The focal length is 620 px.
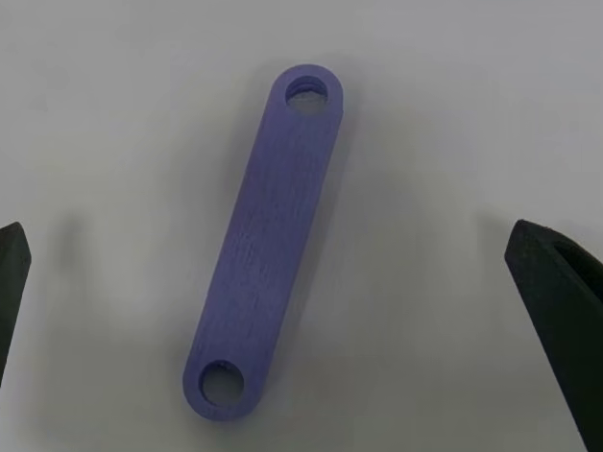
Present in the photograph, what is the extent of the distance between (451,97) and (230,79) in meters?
0.06

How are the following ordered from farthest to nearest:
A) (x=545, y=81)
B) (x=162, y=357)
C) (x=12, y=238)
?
(x=545, y=81), (x=162, y=357), (x=12, y=238)

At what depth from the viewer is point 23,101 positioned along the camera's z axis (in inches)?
6.37

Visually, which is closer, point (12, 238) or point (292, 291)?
point (12, 238)

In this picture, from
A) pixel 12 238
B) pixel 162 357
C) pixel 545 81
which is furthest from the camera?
pixel 545 81

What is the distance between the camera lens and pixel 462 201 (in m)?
0.15

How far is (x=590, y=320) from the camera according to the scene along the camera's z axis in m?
0.10

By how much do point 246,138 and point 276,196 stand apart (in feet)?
0.07

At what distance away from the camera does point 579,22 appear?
0.17m

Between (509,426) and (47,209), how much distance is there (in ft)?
0.40

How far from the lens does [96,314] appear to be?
14.5 centimetres

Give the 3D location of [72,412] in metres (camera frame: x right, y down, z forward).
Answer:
(-0.054, 0.044, 0.138)

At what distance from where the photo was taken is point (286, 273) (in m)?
0.14

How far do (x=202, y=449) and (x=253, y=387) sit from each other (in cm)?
1.9

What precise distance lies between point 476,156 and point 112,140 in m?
0.09

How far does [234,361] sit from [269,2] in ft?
0.32

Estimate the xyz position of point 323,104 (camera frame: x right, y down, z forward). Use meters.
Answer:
(0.005, -0.030, 0.160)

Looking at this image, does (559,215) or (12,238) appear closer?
(12,238)

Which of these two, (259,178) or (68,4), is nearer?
(259,178)

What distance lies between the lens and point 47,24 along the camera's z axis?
6.65 inches

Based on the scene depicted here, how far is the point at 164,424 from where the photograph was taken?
13.7cm

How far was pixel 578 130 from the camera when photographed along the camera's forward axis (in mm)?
160

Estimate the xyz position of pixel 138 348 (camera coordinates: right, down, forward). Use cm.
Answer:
(-3.9, 2.9, 14.2)
